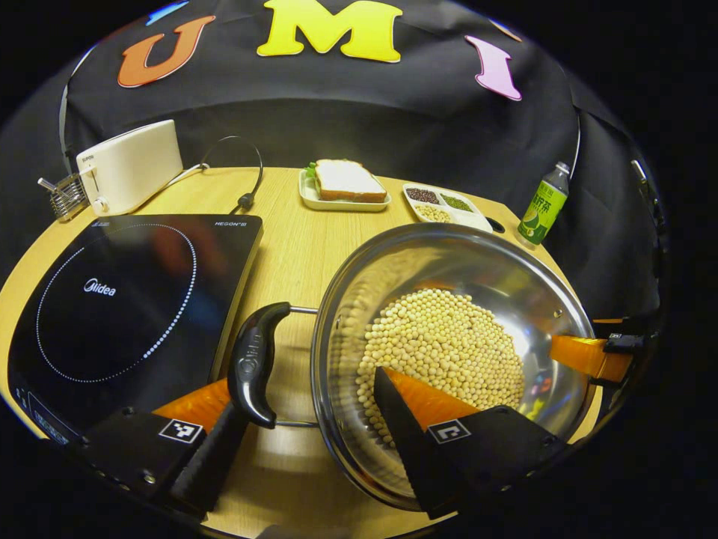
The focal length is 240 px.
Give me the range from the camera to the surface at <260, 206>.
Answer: 33 centimetres
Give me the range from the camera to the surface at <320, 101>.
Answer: 42 centimetres
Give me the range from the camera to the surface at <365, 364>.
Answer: 17 centimetres
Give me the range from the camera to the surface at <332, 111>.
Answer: 44 centimetres
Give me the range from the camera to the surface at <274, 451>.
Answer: 11 centimetres
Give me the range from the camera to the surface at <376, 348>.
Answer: 18 centimetres
